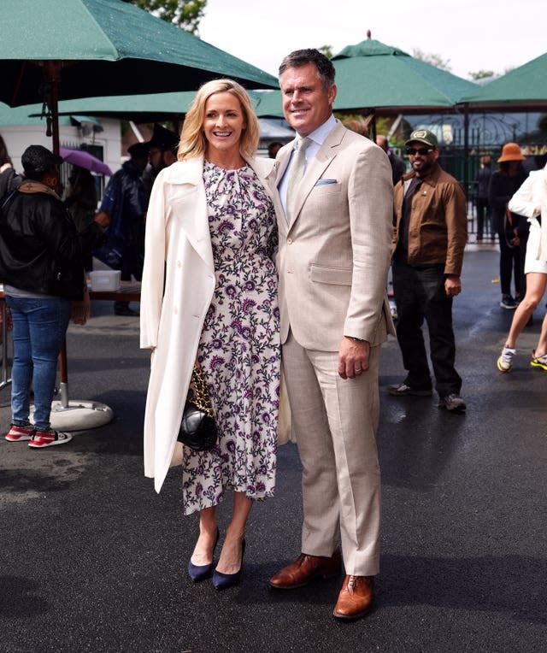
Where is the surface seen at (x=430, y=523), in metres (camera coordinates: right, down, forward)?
(0.79, 1.00, 4.66)

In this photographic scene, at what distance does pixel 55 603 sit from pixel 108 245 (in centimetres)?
719

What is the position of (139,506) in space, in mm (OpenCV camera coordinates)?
(-724, 974, 4996)

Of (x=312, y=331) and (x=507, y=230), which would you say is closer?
(x=312, y=331)

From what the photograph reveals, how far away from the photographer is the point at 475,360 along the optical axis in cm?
888

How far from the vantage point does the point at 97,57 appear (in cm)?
483

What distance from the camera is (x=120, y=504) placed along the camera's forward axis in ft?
16.5

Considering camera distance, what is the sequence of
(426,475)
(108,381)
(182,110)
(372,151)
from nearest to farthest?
(372,151) → (426,475) → (108,381) → (182,110)

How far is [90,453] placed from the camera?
6039mm

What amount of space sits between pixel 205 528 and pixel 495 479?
2.08m

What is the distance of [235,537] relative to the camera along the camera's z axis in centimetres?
398

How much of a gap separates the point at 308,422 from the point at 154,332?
0.75m

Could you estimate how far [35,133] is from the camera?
27.3 metres

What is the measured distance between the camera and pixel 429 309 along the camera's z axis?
7156 millimetres

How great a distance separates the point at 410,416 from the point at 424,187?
5.68ft

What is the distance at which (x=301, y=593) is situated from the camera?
3877 millimetres

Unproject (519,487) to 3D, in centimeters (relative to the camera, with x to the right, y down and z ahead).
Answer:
(140, 92, 525)

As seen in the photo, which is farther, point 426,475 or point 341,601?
point 426,475

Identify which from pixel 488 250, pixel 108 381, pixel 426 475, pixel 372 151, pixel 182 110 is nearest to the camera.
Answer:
pixel 372 151

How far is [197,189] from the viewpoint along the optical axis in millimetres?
3777

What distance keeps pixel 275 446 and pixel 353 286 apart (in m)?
0.86

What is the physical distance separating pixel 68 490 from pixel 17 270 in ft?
4.91

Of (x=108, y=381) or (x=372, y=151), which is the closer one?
(x=372, y=151)
